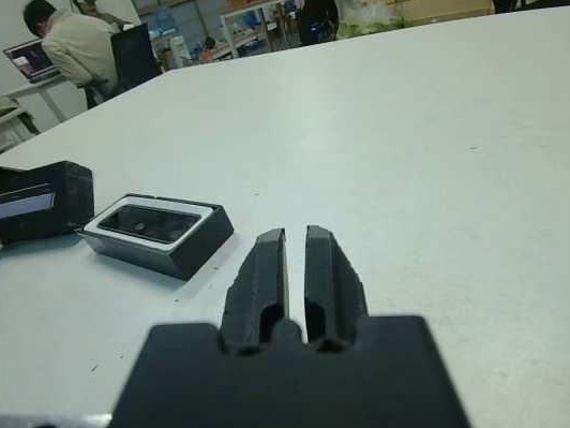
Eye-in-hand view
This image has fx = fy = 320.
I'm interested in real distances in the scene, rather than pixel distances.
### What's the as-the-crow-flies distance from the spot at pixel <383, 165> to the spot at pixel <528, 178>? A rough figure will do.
Somewhere around 9 cm.

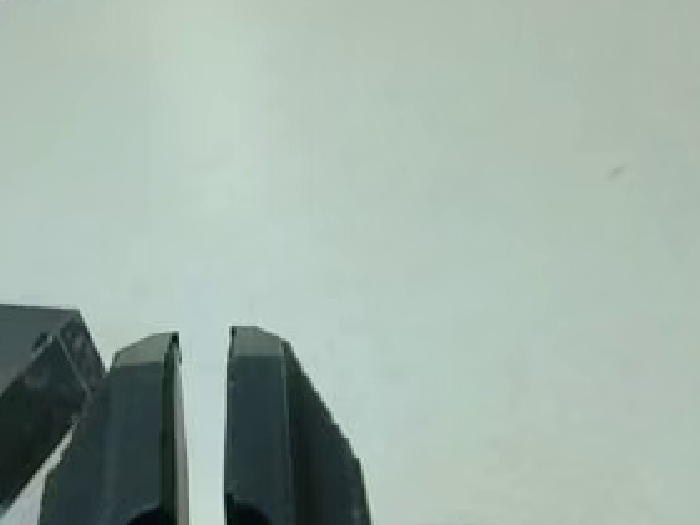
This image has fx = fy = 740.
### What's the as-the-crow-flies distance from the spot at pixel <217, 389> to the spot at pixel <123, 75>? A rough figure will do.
Somewhere around 32 cm.

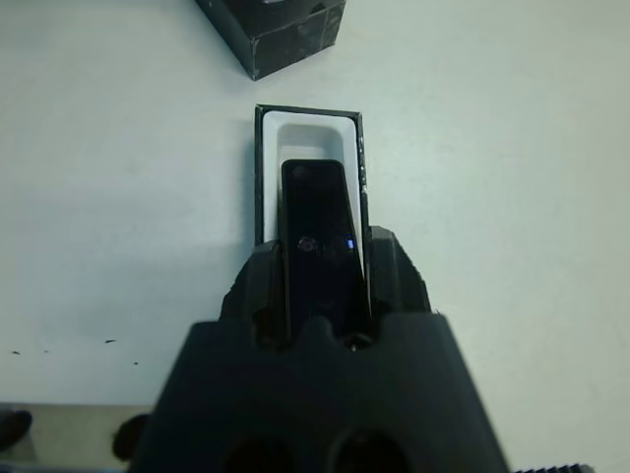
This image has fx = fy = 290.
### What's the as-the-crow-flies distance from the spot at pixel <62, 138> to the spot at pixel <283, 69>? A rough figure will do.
Somewhere around 11 cm.

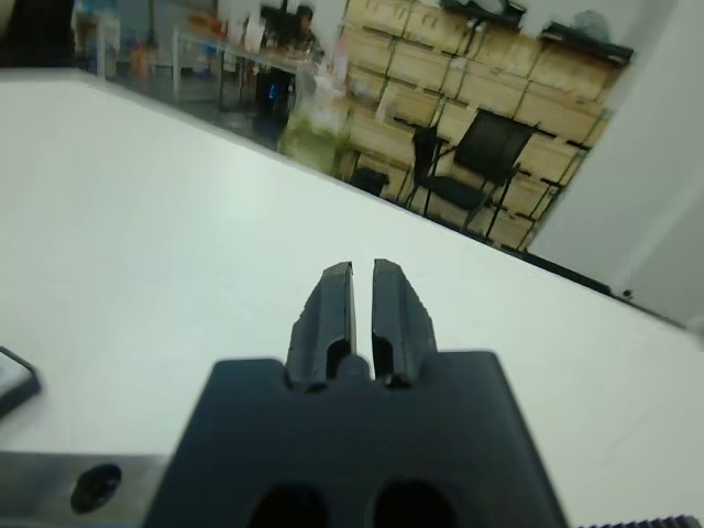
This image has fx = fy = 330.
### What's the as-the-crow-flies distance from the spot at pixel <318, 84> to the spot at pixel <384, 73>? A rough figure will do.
Somewhere around 55 cm.

